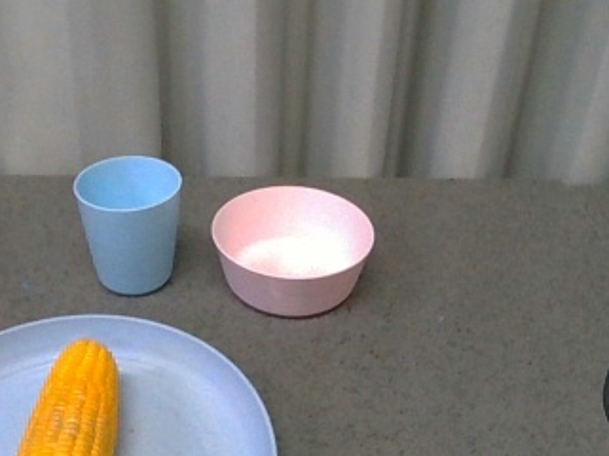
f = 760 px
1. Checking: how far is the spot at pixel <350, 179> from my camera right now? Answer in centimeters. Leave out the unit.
73.2
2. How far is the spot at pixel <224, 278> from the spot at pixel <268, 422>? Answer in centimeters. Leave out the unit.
17.8
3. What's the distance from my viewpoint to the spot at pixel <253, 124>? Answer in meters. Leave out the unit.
0.697
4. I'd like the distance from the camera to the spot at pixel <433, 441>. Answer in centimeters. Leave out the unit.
46.0
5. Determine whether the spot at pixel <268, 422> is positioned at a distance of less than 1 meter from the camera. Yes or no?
yes
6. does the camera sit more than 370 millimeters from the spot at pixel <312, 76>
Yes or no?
yes
